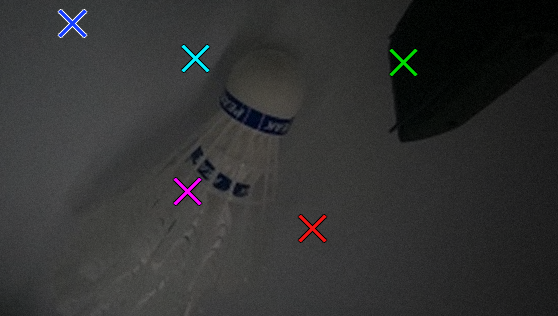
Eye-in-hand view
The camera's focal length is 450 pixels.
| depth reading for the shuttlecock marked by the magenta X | 5.8 in |
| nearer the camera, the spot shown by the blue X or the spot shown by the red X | The spot shown by the blue X |
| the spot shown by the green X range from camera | 3.5 in |
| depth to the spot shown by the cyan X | 6.1 in |
